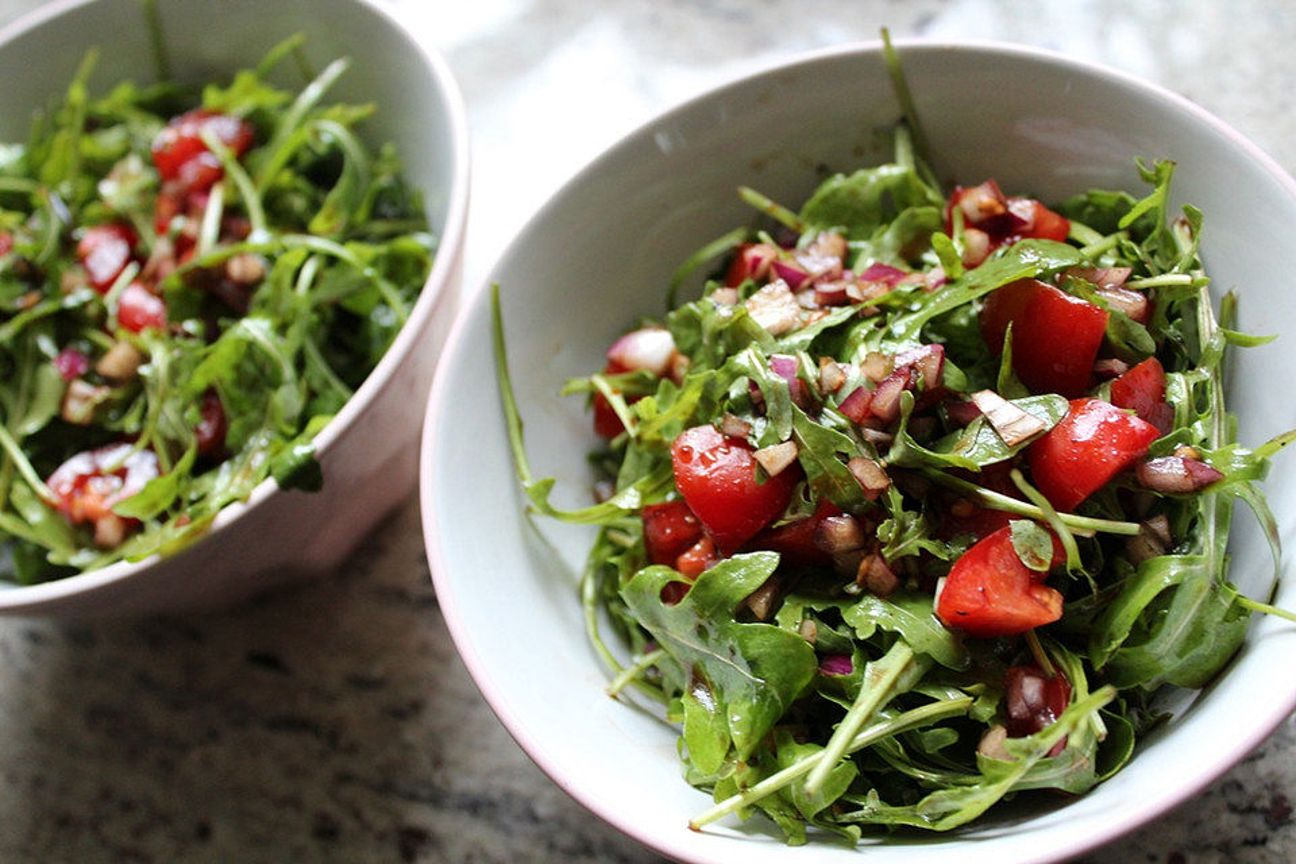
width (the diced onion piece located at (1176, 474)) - 0.6 cm
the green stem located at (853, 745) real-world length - 5.4 cm
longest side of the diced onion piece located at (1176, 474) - 1.5 cm
